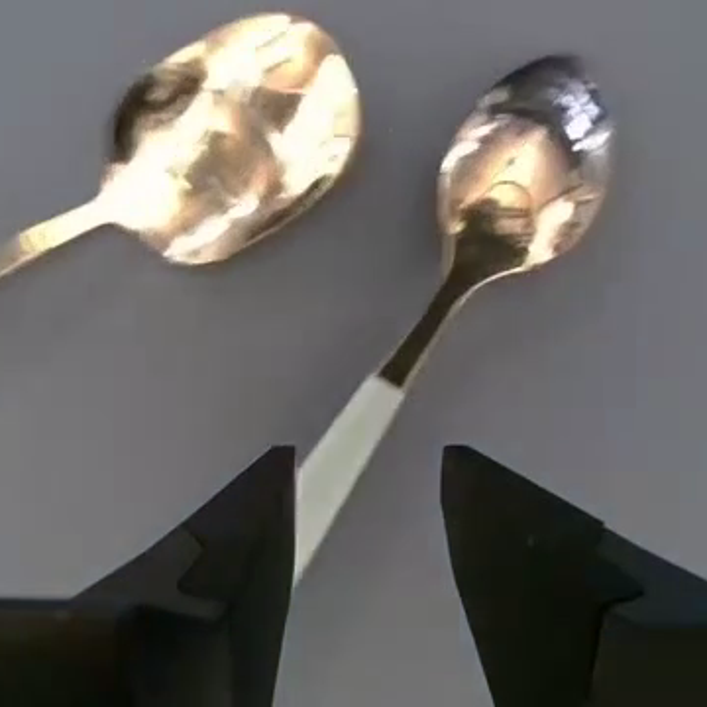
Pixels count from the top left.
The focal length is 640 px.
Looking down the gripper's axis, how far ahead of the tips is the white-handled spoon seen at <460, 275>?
1.8 cm
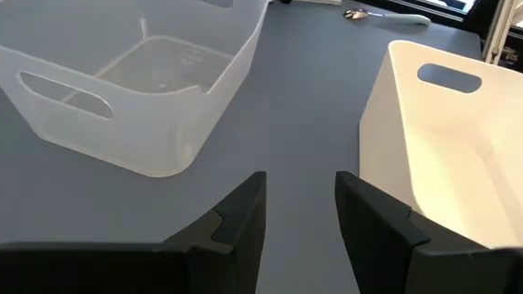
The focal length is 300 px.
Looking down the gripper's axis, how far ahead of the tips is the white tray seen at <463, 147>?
17.1 cm
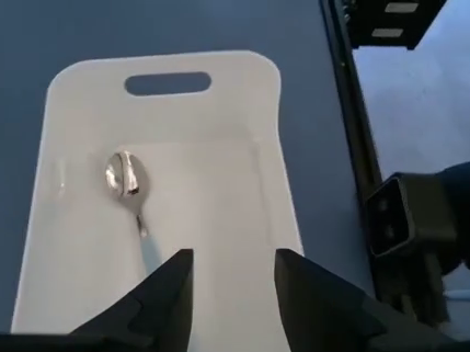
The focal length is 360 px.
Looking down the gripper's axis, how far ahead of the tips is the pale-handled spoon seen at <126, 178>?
15.7 cm
